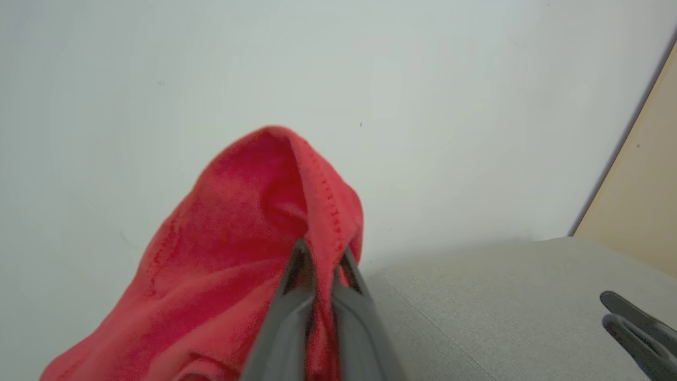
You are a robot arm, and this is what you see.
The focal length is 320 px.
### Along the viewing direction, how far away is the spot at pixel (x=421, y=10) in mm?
644 mm

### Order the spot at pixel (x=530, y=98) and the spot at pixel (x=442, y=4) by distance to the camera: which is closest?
The spot at pixel (x=442, y=4)

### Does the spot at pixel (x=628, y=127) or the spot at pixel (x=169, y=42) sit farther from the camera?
The spot at pixel (x=628, y=127)

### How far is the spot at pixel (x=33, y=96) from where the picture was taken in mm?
362 mm

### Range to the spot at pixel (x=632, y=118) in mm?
1482 mm

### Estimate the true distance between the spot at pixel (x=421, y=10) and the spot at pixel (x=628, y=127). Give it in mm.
1411 mm

